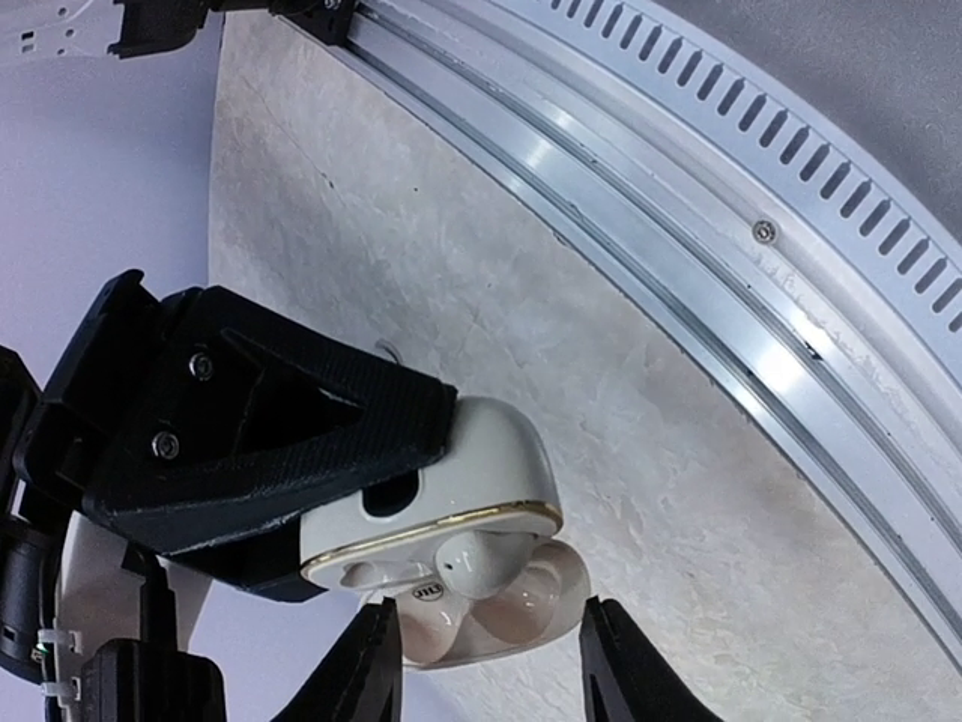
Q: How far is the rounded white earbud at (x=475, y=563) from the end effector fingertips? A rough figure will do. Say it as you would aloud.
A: Sixteen millimetres.
